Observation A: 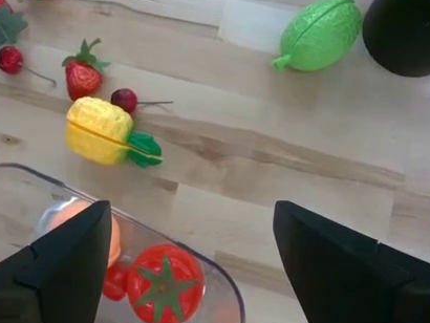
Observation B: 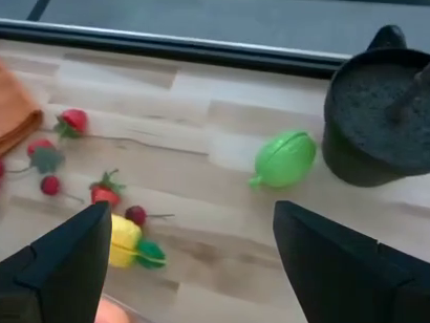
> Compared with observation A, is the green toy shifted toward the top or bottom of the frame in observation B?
bottom
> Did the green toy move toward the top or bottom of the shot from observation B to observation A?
top
